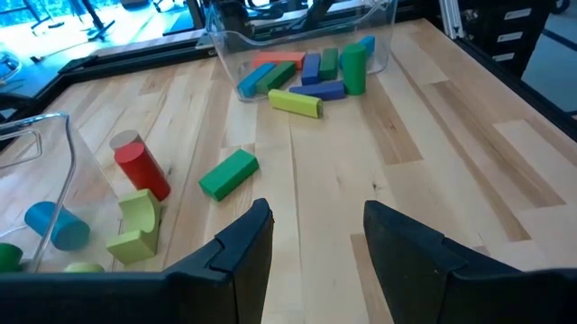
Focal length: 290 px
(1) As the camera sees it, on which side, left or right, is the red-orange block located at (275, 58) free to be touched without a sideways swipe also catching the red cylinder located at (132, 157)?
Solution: right
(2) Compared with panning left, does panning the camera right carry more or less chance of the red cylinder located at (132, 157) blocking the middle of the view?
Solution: less
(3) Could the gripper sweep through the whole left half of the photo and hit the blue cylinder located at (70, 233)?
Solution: yes
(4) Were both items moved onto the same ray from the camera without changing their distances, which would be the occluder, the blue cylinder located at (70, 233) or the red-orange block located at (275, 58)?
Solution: the blue cylinder
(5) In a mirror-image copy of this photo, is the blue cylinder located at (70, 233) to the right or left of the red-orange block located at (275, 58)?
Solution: right
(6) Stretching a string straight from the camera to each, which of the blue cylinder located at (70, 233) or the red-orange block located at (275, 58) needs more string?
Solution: the red-orange block
